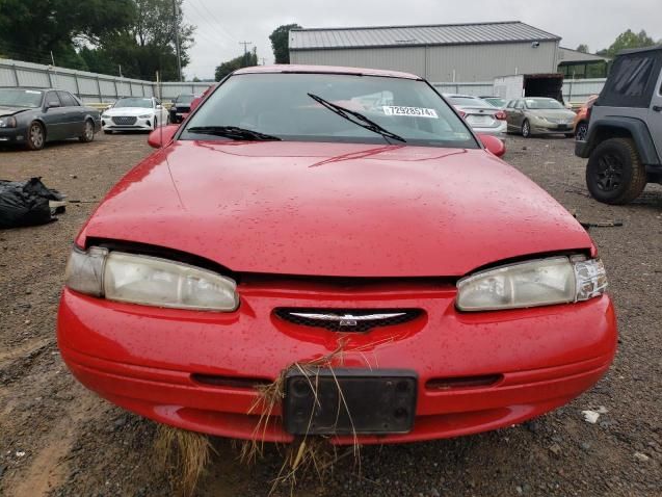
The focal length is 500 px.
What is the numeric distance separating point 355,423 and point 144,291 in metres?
0.66

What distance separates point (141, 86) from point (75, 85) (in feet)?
26.8

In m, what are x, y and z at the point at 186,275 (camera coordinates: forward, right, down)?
(1.33, -0.39, 0.07)

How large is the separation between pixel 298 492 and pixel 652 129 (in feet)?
19.1

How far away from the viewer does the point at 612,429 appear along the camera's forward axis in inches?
76.7

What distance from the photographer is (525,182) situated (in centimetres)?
189

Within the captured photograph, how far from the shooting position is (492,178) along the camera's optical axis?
1.87 m

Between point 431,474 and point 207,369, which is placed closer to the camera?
point 207,369

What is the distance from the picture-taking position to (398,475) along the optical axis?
1651 mm

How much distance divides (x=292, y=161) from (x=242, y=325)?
817 mm

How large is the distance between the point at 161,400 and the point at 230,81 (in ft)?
6.56

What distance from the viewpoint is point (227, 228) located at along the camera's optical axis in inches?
53.8

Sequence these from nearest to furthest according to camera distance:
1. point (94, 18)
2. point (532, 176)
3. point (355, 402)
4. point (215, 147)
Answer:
point (355, 402)
point (215, 147)
point (532, 176)
point (94, 18)

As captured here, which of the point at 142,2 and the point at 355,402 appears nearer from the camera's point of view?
the point at 355,402

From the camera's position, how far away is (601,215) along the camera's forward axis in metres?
5.73

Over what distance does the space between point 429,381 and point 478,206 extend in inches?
23.7

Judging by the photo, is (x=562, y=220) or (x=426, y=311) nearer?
(x=426, y=311)

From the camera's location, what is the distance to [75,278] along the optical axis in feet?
4.63

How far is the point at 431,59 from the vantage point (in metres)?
38.1

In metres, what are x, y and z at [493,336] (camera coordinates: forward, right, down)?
(1.30, 0.42, 0.23)

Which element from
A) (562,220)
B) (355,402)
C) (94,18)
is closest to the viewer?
(355,402)

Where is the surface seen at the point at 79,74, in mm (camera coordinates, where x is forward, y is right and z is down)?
(23154, -11725, -8119)

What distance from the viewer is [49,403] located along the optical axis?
80.5 inches
